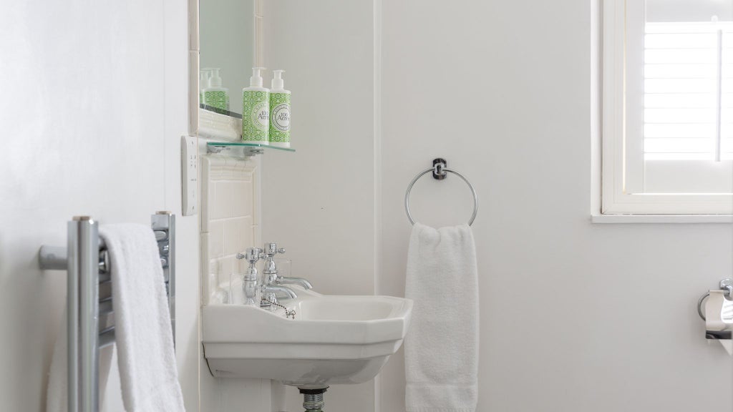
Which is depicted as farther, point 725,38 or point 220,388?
point 725,38

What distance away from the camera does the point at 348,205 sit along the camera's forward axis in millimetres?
2062

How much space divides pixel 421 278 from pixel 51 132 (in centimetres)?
149

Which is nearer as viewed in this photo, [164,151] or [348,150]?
[164,151]

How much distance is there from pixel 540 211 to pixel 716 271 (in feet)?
1.92

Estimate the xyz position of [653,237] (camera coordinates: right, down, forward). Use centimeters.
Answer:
(92, 10, 220)

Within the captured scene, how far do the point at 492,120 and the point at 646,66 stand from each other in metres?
0.55

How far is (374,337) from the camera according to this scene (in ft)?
4.92

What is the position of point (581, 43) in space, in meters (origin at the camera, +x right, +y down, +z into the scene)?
(0.69, -0.52, 2.19)

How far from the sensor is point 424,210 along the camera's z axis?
223cm

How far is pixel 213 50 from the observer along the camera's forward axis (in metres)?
1.58

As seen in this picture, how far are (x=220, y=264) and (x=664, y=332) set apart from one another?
1.45 meters

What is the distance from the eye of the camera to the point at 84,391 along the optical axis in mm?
667

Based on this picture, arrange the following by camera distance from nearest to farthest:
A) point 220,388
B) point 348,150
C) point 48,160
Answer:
point 48,160
point 220,388
point 348,150

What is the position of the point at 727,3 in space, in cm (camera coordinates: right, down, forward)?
(118, -66, 223)

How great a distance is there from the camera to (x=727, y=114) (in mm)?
2252

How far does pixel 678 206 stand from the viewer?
2.23 m

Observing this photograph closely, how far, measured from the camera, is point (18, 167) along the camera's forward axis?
690 mm

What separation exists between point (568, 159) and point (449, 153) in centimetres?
38

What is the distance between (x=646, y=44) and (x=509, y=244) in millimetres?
803

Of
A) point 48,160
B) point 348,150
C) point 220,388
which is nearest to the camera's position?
point 48,160

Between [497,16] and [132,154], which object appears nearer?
[132,154]

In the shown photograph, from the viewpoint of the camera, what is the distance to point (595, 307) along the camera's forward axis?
222 cm
